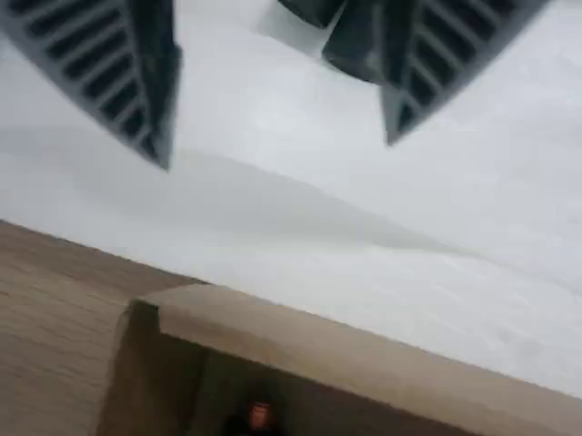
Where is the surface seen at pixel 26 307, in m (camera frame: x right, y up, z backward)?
(-0.156, -0.058, -0.249)

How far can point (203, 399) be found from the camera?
9.24 inches

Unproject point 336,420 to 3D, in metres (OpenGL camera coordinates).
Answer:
(0.027, -0.114, -0.226)

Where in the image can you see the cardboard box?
(300, 332)

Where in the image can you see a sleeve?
[358, 37]

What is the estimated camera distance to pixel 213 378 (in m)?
0.23

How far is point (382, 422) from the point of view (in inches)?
8.82

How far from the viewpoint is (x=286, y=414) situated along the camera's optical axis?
229mm

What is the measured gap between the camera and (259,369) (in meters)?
0.23

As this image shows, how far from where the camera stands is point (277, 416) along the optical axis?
23.0 centimetres

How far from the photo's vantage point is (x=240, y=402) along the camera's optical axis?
23.2 centimetres

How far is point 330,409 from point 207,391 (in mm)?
69

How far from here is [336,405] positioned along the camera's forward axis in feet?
0.74
